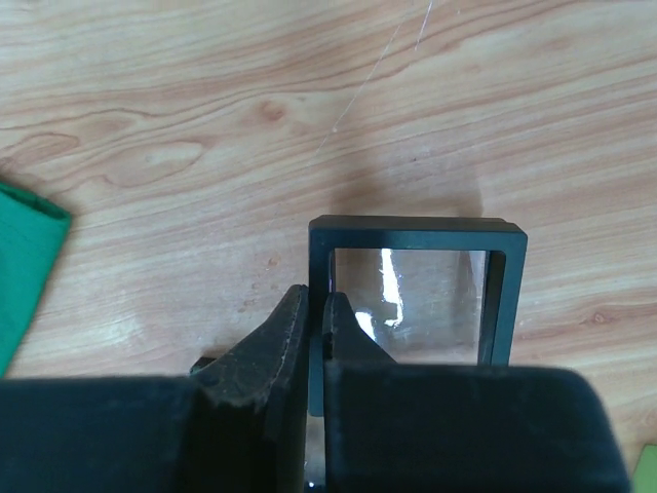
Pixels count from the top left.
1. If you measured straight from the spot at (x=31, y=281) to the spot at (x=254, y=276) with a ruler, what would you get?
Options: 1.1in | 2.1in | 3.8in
3.8in
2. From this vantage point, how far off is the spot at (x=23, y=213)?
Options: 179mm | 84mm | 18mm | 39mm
179mm
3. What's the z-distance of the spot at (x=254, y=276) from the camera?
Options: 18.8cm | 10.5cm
18.8cm
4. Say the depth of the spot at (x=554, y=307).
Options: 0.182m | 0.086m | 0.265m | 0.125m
0.182m
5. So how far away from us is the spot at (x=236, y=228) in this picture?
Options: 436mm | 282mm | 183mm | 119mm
183mm
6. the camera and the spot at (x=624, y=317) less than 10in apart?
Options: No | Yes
Yes
